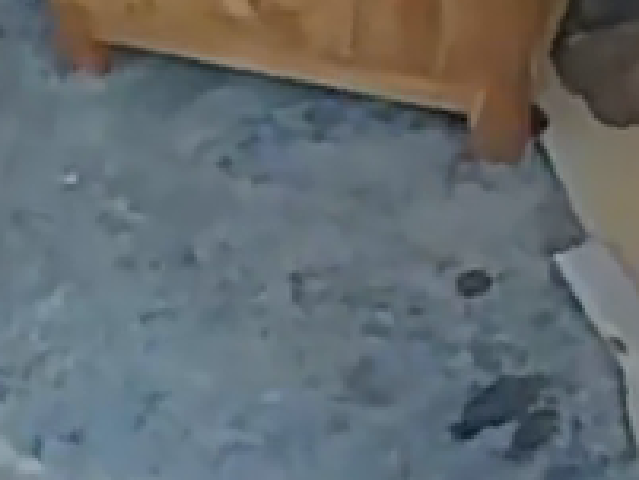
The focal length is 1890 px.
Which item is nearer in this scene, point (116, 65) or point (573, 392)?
point (573, 392)

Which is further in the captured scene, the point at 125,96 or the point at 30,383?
the point at 125,96

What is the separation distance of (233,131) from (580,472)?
0.51 metres

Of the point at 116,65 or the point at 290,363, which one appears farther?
the point at 116,65

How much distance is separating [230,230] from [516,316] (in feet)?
0.93

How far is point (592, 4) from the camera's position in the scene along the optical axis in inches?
76.40

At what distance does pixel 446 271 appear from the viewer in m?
1.75

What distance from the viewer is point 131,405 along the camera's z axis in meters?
1.70

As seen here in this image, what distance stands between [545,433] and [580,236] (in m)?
0.20

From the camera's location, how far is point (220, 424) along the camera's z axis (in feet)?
5.50

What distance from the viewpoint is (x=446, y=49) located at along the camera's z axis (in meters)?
1.74

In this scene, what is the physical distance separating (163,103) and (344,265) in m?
0.29

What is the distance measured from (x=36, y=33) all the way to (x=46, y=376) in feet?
1.39

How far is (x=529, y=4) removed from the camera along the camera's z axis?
1.75 m

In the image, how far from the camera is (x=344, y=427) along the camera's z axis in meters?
1.66

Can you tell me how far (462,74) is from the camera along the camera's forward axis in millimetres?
1769

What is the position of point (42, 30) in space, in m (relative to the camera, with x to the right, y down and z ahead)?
(-0.290, -0.220, 1.970)

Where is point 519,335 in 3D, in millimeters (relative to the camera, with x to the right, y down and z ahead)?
(177, 84, 1689)

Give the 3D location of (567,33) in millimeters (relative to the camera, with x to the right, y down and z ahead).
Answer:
(248, -207, 1897)

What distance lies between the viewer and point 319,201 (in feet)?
5.94

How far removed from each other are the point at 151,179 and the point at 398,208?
0.809 feet
